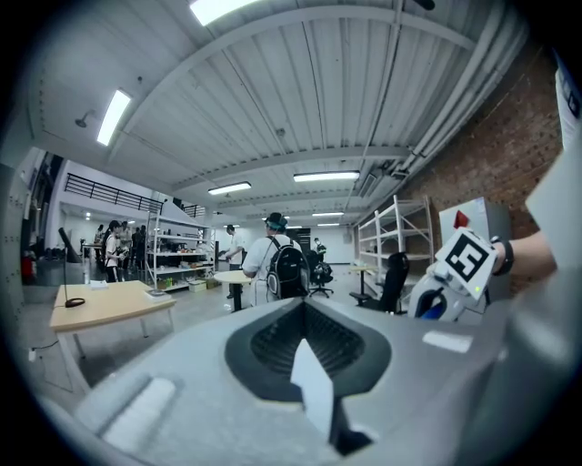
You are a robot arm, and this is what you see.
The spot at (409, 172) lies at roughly 5.9 ft from the camera.
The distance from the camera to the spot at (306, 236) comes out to 15.8 ft.
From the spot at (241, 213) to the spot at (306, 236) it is 7.7 ft.
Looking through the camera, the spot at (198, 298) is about 7.9 ft away.
